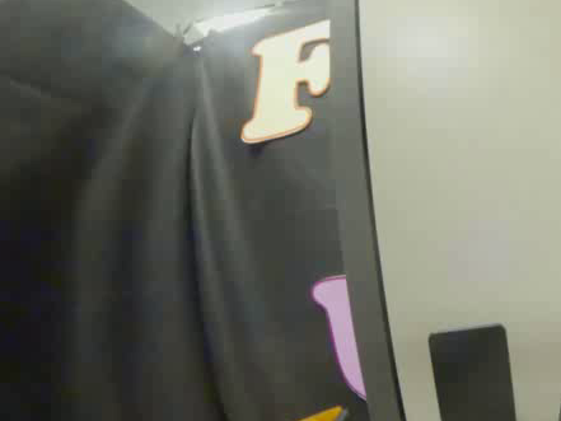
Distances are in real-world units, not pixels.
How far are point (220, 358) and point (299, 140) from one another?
0.339 m

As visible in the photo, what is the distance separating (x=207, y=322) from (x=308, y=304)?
0.447 feet

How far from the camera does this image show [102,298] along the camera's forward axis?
49.5cm

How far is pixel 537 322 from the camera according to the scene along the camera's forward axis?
12.2cm

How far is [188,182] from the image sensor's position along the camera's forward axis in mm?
605

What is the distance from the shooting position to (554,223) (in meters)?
0.125

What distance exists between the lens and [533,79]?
5.33 inches

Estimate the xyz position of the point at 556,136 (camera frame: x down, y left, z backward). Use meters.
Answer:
(-0.035, -0.099, -0.128)

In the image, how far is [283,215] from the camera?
53.9cm

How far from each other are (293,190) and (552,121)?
42.9 centimetres

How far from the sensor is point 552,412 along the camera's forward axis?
4.45 inches

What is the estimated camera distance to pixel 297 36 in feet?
2.105

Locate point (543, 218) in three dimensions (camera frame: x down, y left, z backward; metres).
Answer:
(0.002, -0.093, -0.127)

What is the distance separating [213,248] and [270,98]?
258 mm

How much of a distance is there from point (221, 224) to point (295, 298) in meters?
0.152

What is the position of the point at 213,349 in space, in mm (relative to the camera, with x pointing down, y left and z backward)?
(190, 97, -501)

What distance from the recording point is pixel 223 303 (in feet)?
1.703
